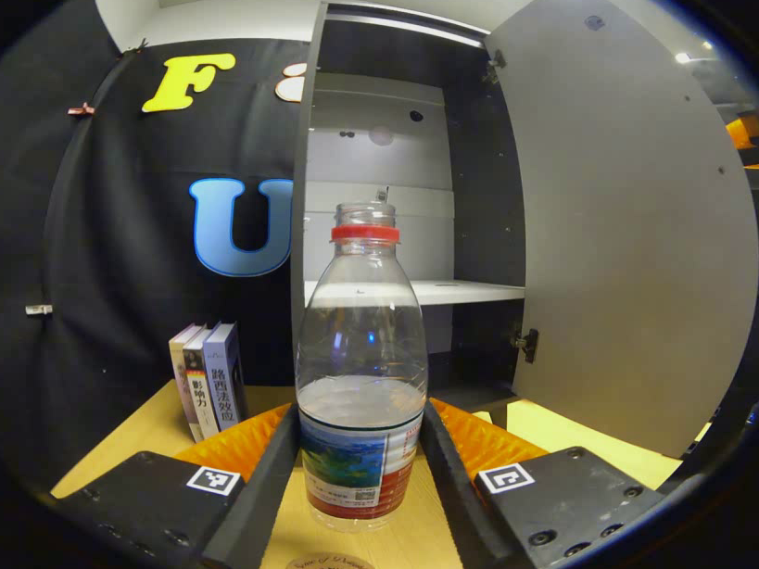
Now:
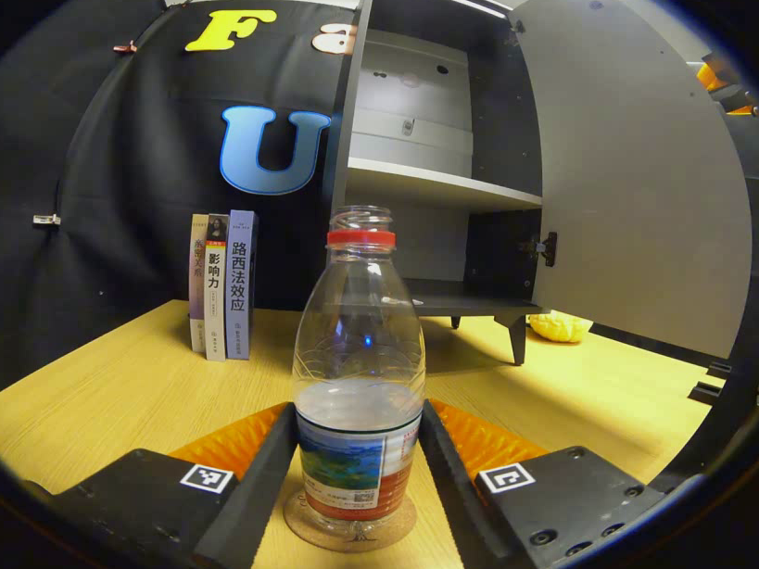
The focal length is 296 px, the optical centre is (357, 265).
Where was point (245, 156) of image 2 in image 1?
[218, 236]
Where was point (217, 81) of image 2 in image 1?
[179, 148]
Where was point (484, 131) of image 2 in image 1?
[465, 190]
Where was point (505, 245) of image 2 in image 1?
[487, 334]
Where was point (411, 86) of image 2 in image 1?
[383, 144]
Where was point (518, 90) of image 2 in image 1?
[501, 145]
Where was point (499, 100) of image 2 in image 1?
[480, 155]
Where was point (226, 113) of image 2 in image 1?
[193, 188]
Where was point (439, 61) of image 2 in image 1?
[412, 105]
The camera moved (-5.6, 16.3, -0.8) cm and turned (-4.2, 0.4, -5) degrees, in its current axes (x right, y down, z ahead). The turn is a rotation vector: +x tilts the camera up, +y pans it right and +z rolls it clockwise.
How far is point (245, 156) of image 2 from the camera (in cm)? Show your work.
In image 1: (218, 236)
Lens distortion: too large to triangulate
Depth by eye ≈ 70.5 cm
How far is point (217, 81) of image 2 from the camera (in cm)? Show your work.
In image 1: (179, 148)
Lens distortion: too large to triangulate
Depth by eye ≈ 65.3 cm
